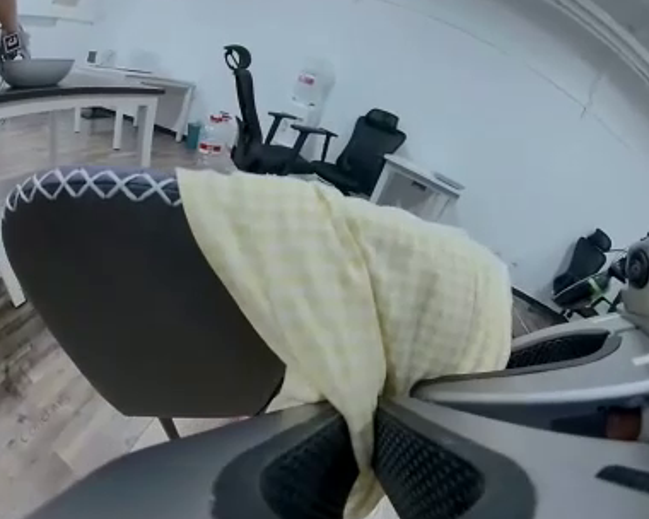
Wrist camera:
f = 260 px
Determine whether the garment located at (364, 291) is positioned at a distance of less than 0.2 m from the camera.
a) Yes b) No
a)
Depth reading at point (181, 140)?
a) 4.56 m b) 2.81 m
b)
Which is at less depth: point (371, 69) or point (185, 96)?
a) point (371, 69) b) point (185, 96)
a)
how far away is point (426, 91) from the garment located at (364, 291)
a) 2.60 m b) 8.14 m c) 4.60 m d) 14.40 m
a)
If I'm looking through this camera, how far away is point (289, 137)?
a) 0.48 m b) 0.22 m c) 1.06 m d) 2.33 m
d)
Find the distance between point (181, 140) and point (289, 137).
a) 0.89 m b) 1.48 m c) 0.53 m d) 0.32 m
b)
What's the z-distance of point (320, 67) from the camera?
a) 2.18 m b) 3.72 m
a)
Point (320, 67) to point (185, 96), how far?
a) 1.62 m b) 2.29 m c) 1.15 m
a)
